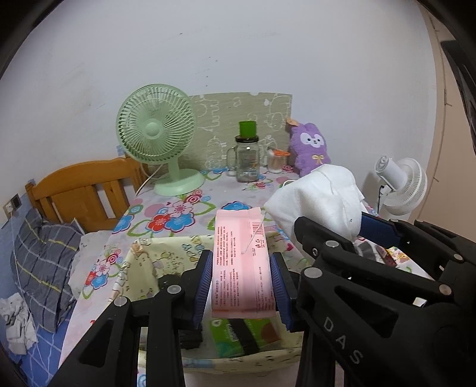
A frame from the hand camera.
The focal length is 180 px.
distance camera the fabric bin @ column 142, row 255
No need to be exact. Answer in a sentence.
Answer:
The depth of the fabric bin @ column 142, row 255 is 0.22 metres.
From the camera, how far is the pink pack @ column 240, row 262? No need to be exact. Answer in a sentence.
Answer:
Looking through the camera, the pink pack @ column 240, row 262 is about 0.12 metres away.
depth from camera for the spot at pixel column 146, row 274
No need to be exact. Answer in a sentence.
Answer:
Seen from the camera, the spot at pixel column 146, row 274 lies at a depth of 0.22 metres.
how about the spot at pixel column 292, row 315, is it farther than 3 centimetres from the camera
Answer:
yes
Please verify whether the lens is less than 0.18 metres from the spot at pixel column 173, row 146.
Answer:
no
